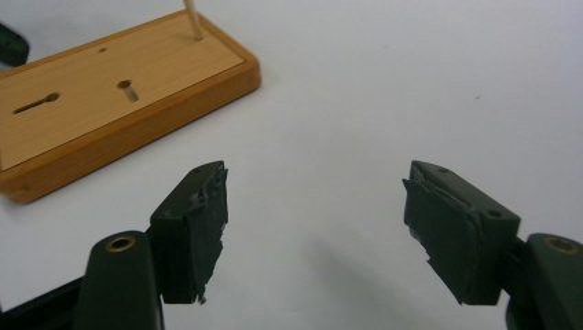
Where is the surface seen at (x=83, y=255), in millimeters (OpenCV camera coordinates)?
(-105, 46, 150)

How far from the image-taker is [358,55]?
0.243 meters

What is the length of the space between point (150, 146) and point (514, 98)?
24.7 cm

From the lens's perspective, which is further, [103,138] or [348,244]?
[103,138]

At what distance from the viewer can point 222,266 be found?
0.143 metres

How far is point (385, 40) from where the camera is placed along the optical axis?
25.5 cm

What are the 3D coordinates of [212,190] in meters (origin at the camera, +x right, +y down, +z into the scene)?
(-0.022, 0.007, 0.085)

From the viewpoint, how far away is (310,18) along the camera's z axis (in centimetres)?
28.6

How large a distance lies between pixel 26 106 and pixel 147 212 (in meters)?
0.115

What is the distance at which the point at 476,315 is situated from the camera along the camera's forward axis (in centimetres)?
12.4

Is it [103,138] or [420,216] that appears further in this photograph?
[103,138]

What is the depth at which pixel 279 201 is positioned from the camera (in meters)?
0.163

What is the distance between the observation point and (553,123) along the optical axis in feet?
0.613

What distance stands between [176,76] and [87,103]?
0.190 feet

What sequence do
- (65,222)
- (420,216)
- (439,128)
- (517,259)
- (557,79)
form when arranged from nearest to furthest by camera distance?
(517,259) → (420,216) → (65,222) → (439,128) → (557,79)

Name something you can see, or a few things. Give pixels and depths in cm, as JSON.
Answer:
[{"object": "thin upright peg", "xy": [193, 19], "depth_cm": 22.8}]

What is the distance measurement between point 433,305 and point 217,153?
0.458 ft

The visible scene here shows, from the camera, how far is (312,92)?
0.218 m
